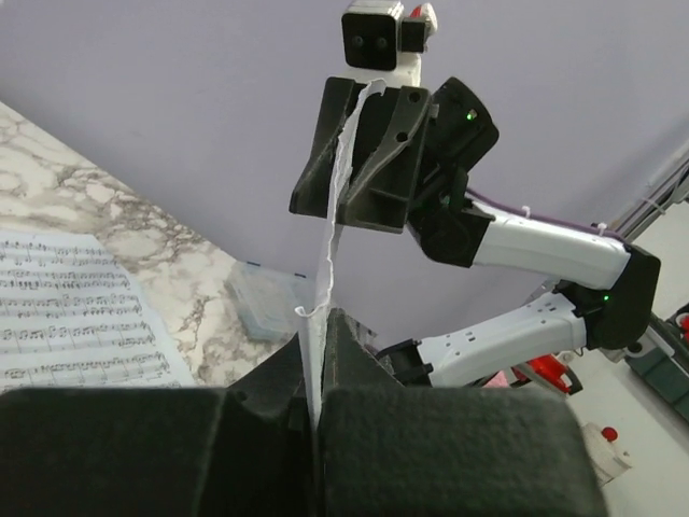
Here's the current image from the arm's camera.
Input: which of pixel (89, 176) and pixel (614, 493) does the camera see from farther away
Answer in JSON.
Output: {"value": "pixel (614, 493)"}
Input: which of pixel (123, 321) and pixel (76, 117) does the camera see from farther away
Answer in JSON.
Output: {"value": "pixel (76, 117)"}
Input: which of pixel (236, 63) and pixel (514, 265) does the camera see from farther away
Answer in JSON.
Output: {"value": "pixel (236, 63)"}
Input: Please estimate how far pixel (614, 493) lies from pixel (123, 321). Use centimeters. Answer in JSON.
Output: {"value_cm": 242.0}
